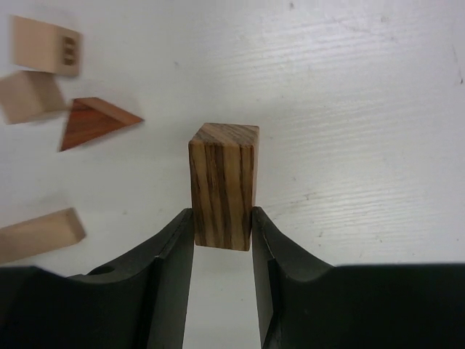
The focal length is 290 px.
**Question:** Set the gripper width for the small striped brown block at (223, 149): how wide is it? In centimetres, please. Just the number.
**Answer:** 3.1

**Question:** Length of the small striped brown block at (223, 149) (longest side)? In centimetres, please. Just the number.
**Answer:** 6.5

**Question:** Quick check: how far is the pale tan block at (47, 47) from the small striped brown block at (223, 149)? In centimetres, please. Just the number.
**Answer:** 14.6

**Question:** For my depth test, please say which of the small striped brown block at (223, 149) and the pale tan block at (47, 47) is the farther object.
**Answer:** pale tan block

